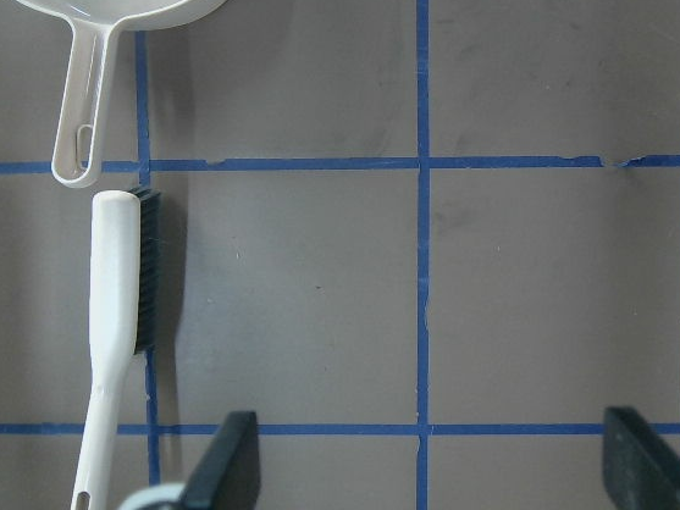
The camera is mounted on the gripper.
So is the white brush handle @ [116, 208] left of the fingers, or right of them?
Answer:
Left
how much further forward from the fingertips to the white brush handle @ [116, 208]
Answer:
Approximately 0.286 m
